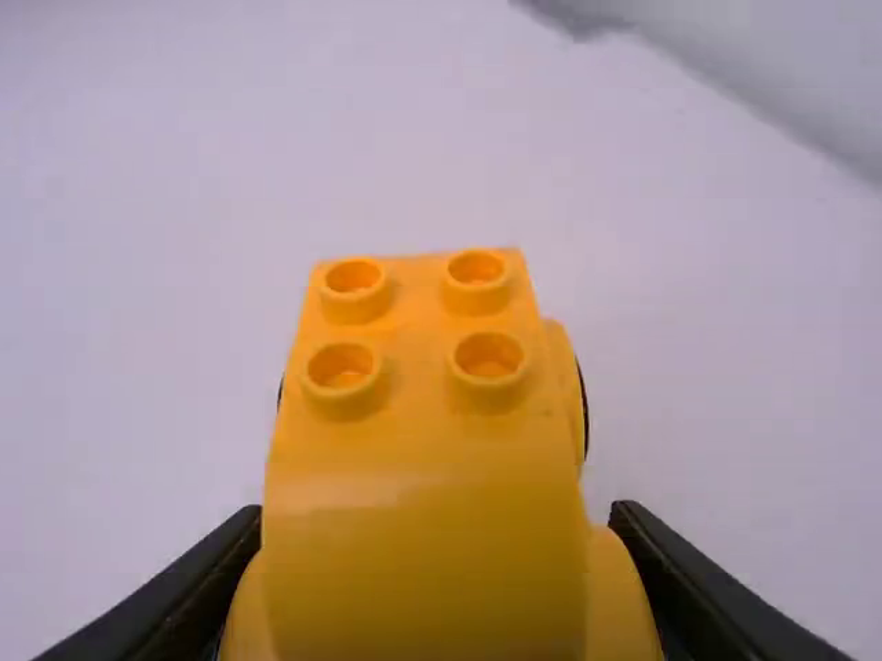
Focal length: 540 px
> What vertical offset, in the gripper frame, lies between the taxi near (425, 470) and the gripper's approach axis? (Unit: centimetres)
The TCP, moving up or down in the tool frame to center on the taxi near (425, 470), needs to go 3.5 cm up.
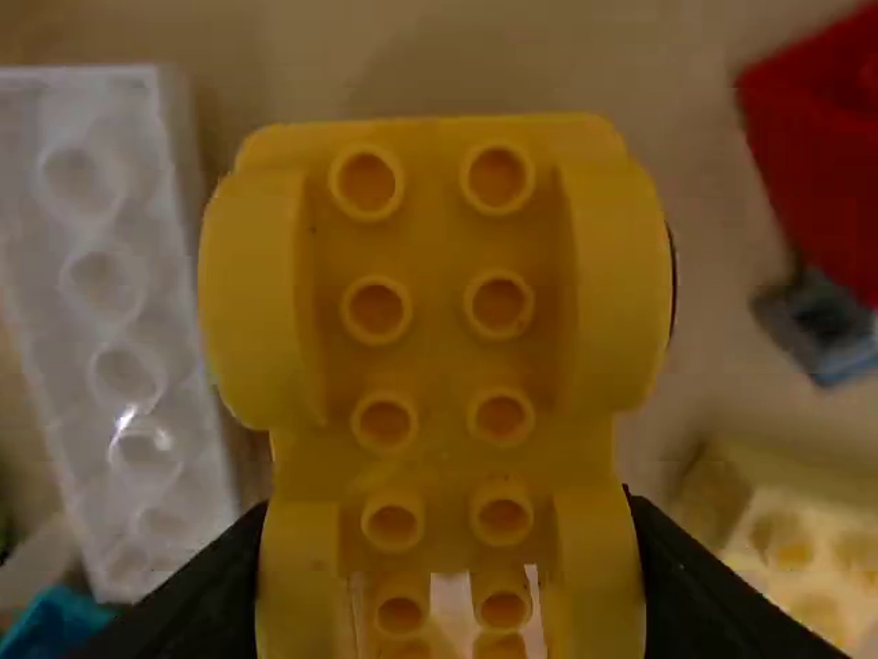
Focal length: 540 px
> What vertical offset, in the gripper frame, lies between the pale yellow studded block near (795, 540) and the gripper's approach axis? (Unit: centimetres)
The TCP, moving up or down in the tool frame to center on the pale yellow studded block near (795, 540), needs to go 0.6 cm down.
